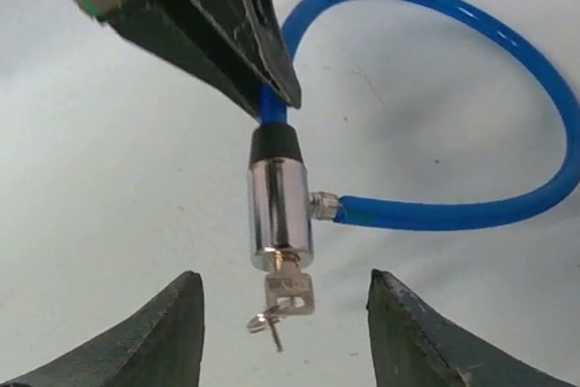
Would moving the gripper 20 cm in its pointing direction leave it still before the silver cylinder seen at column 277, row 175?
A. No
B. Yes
A
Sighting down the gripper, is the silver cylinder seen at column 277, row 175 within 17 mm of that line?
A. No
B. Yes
A
